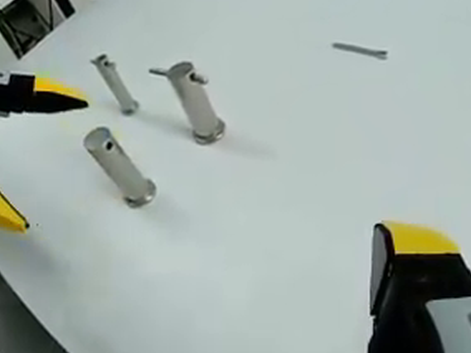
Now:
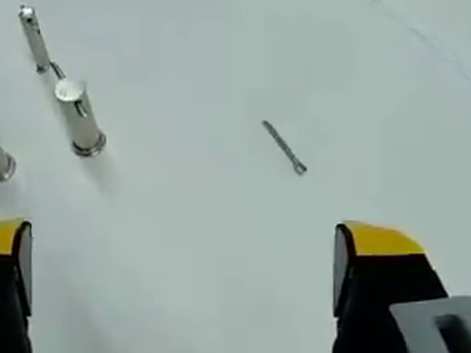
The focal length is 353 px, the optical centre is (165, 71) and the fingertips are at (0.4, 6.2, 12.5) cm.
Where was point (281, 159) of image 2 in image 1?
[363, 58]
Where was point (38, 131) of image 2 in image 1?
[159, 149]
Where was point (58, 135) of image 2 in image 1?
[179, 142]
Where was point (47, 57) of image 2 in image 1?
[130, 97]
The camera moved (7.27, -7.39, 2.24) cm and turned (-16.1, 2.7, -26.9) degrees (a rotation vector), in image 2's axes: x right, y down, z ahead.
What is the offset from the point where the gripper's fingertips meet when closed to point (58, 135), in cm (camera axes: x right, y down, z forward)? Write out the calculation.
Match in image 1: (179, 142)
Lens distortion: small
Corrected for the turn = (179, 142) rotated by (16.1, -2.7, 26.9) degrees = (152, 40)
Disparity in y = 40 − 135 = -95 px
Pixels from centre = 40 − 71 = -31 px
Depth = (focal length × move down − pixels from centre × move ahead) / disparity = (353 × (-7.39) − (-31) × 2.24) / (-95) = (-2608.67 − (-69.44)) / (-95) = -2539.23 / (-95) = 26.7 cm
Right of the camera ≈ -8.4 cm
Down from the camera ≈ 5.0 cm
From the fingertips = (right, down, depth) − fingertips = (-8.4, 5.0, 26.7) − (0.4, 6.2, 12.5) = (-8.8, -1.2, 14.2) cm
Would closing now pinch that exact spot? no
